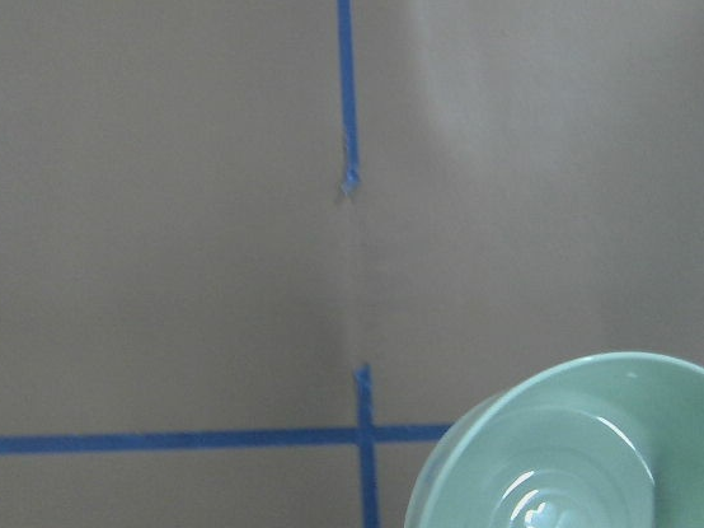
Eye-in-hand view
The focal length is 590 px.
Q: Need depth of the brown paper table near (151, 213) from the camera.
a. 114.4 centimetres b. 78.3 centimetres c. 53.5 centimetres d. 36.6 centimetres
A: d
Q: depth from camera for the point at (700, 159)
a. 19.8 centimetres b. 82.4 centimetres c. 40.4 centimetres d. 9.7 centimetres
A: c
Q: I'd like the distance from the camera to the point at (501, 523).
a. 21.1 centimetres b. 10.1 centimetres
A: a
